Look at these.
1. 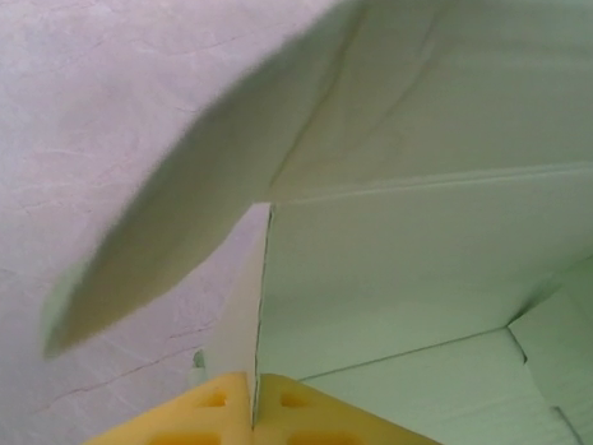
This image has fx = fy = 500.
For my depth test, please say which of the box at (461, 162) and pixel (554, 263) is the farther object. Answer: Pixel (554, 263)
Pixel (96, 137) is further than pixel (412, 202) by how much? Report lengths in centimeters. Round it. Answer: 10cm
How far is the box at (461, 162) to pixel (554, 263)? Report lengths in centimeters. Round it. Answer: 10cm
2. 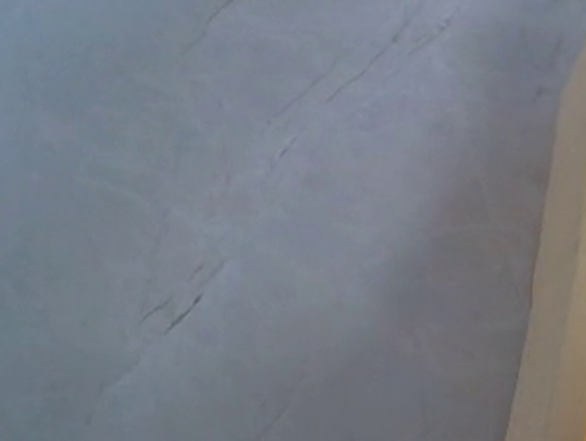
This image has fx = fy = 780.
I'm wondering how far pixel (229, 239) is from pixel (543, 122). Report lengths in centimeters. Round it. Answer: 7cm
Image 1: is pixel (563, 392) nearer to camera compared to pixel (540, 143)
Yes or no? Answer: No
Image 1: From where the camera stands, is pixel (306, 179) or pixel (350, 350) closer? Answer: Pixel (306, 179)
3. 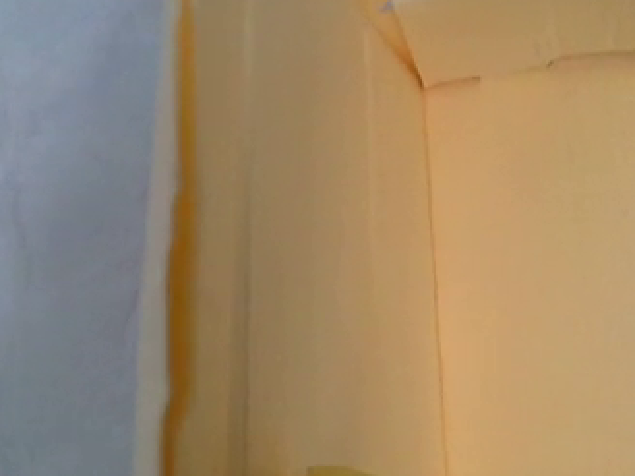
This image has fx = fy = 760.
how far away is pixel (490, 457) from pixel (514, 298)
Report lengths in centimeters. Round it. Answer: 4cm
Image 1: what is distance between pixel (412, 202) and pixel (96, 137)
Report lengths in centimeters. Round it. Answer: 16cm
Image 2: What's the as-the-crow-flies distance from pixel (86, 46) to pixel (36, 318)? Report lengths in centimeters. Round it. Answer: 6cm
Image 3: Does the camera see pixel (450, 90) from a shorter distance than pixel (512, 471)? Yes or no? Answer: No
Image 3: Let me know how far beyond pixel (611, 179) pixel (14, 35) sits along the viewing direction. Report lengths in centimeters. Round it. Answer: 9cm
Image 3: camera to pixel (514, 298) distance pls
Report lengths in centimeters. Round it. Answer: 21cm
